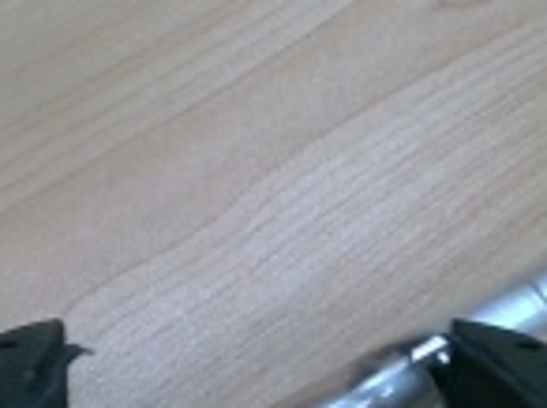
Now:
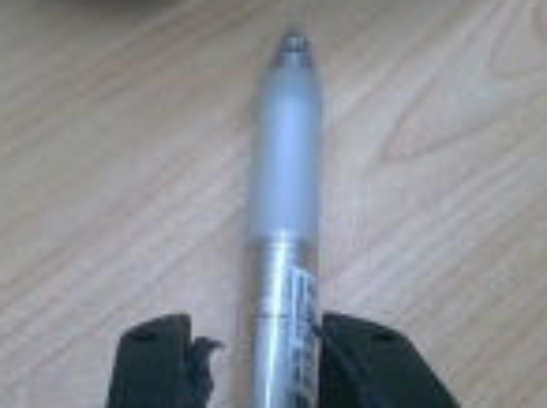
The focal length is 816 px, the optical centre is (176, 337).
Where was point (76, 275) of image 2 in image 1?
[154, 76]
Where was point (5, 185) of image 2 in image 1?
out of view
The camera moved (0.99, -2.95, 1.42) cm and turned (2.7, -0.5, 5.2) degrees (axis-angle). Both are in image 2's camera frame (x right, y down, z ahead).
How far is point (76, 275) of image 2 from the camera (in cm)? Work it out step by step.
Same point in image 1: (154, 76)
Lens distortion: small
With the camera's turn undone = (154, 76) rotated by (-2.7, 0.5, -5.2) degrees = (140, 120)
Shift in y = 120 - 275 = -155 px
Pixels from centre = 120 - 337 = -217 px
Depth = (focal length * move down - pixels from centre * move ahead) / shift = (816 * (-2.95) - (-217) * 1.42) / (-155) = (-2407.2 - (-308.14)) / (-155) = -2099.06 / (-155) = 13.5 cm
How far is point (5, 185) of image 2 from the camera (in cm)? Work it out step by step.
Same point in image 1: out of view, so can't triangulate
Depth ≈ 14.7 cm
